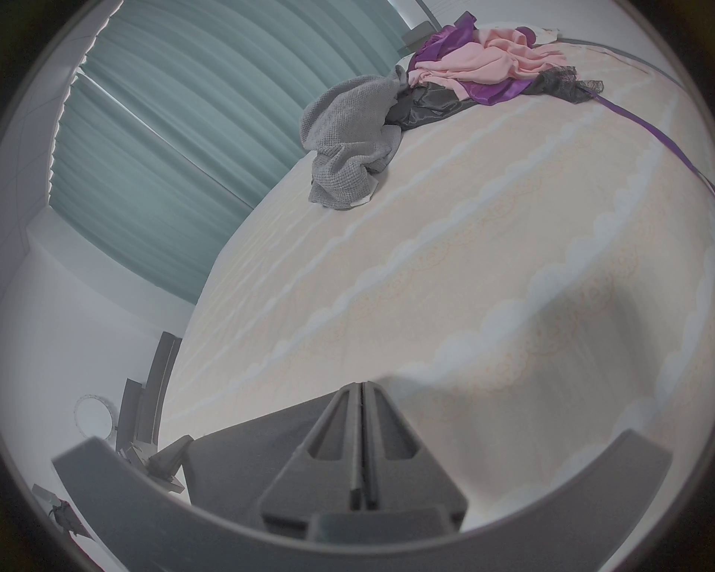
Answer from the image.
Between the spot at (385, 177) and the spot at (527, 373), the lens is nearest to the spot at (527, 373).
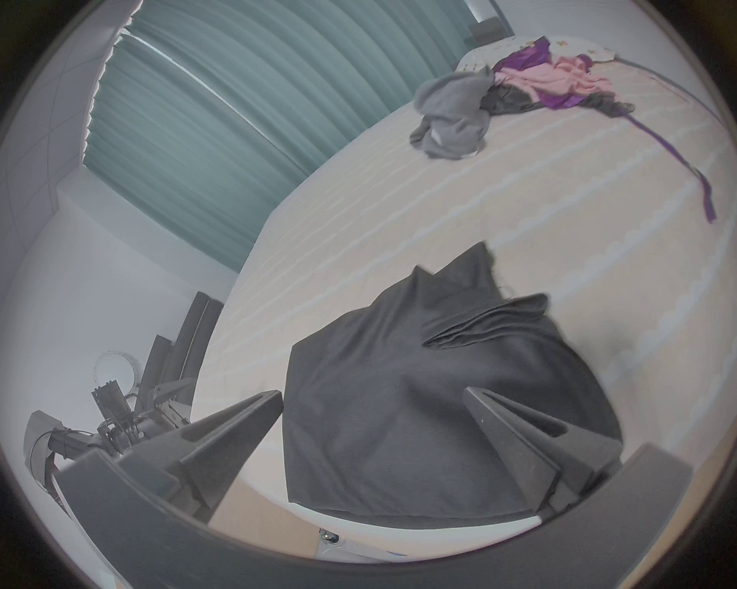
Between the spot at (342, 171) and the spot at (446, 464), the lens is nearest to the spot at (446, 464).
